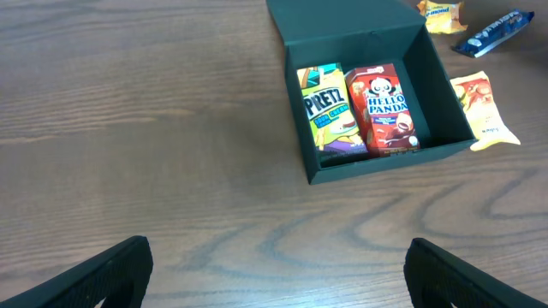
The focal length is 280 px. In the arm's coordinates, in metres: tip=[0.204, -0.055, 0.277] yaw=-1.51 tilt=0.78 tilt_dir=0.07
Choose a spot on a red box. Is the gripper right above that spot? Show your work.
Red box: pixel (385, 121)
Spot straight below the gripper: (275, 249)
Gap right in the picture ≈ 0.144 m
Gap up in the picture ≈ 0.162 m
Picture right, in the arm's axes = (cos(yaw), sin(yaw)) = (cos(-1.51), sin(-1.51)) = (0.061, -0.998)
Picture up, in the arm's axes = (-sin(yaw), cos(yaw)) = (0.998, 0.061)
Move = gap right × picture right + gap up × picture up = 0.144 × (0.061, -0.998) + 0.162 × (0.998, 0.061) = (0.170, -0.134) m
Target = tip + move = (0.204, -0.055) + (0.170, -0.134) = (0.374, -0.189) m
Distance to move = √(0.170² + (-0.134)²) = 0.216 m
Lined up (within 0.02 m)? 0.216 ≥ 0.02, so no
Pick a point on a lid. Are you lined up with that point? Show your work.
Lid: pixel (311, 20)
Spot straight below the gripper: (275, 249)
Gap right in the picture ≈ 0.049 m
Gap up in the picture ≈ 0.320 m
Picture right, in the arm's axes = (cos(yaw), sin(yaw)) = (cos(-1.51), sin(-1.51)) = (0.061, -0.998)
Picture up, in the arm's axes = (-sin(yaw), cos(yaw)) = (0.998, 0.061)
Move = gap right × picture right + gap up × picture up = 0.049 × (0.061, -0.998) + 0.320 × (0.998, 0.061) = (0.322, -0.029) m
Target = tip + move = (0.204, -0.055) + (0.322, -0.029) = (0.526, -0.084) m
Distance to move = √(0.322² + (-0.029)²) = 0.323 m
Lined up (within 0.02 m)? 0.323 ≥ 0.02, so no
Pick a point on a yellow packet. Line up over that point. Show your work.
Yellow packet: pixel (491, 132)
Spot straight below the gripper: (275, 249)
Gap right in the picture ≈ 0.301 m
Gap up in the picture ≈ 0.157 m
Picture right, in the arm's axes = (cos(yaw), sin(yaw)) = (cos(-1.51), sin(-1.51)) = (0.061, -0.998)
Picture up, in the arm's axes = (-sin(yaw), cos(yaw)) = (0.998, 0.061)
Move = gap right × picture right + gap up × picture up = 0.301 × (0.061, -0.998) + 0.157 × (0.998, 0.061) = (0.175, -0.291) m
Target = tip + move = (0.204, -0.055) + (0.175, -0.291) = (0.379, -0.346) m
Distance to move = √(0.175² + (-0.291)²) = 0.340 m
Already lined up (within 0.02 m)? 0.340 ≥ 0.02, so no
